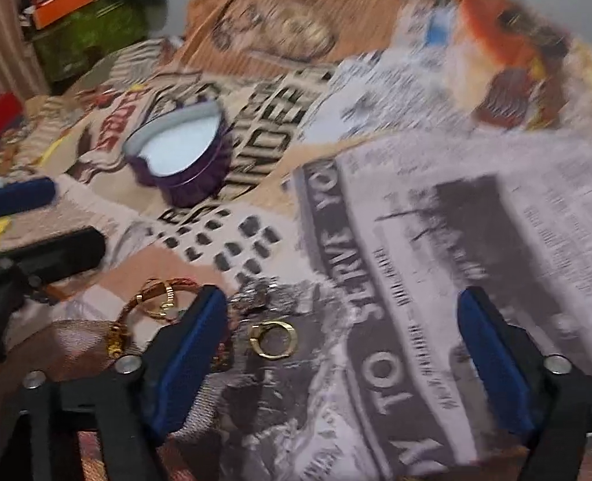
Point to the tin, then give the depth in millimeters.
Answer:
(179,160), 282 millimeters

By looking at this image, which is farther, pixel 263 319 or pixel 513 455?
pixel 263 319

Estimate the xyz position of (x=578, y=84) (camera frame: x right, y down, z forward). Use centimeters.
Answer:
(42.9, -23.0, 38.1)

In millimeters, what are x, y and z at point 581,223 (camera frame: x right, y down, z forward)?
(206, -7, 199)

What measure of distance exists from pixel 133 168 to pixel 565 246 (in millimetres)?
349

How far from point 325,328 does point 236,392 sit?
5.0 centimetres

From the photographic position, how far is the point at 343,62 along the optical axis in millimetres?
375

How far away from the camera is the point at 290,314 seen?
16.8cm

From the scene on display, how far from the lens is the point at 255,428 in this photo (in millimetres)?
124

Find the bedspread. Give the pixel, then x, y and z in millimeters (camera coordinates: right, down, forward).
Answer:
(524, 235), at (150, 0, 203)

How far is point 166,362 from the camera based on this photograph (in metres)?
0.079

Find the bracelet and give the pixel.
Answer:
[150, 307]

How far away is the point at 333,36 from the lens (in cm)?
54.8

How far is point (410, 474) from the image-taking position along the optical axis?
99 millimetres

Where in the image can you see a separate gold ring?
[272, 339]

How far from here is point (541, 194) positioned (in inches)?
8.78

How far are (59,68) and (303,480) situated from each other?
189.9cm

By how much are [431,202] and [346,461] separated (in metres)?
0.165

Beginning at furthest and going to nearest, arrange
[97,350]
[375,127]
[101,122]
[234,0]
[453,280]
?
[234,0] → [101,122] → [375,127] → [453,280] → [97,350]

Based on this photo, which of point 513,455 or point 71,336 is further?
point 71,336

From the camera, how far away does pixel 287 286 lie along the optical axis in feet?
0.590
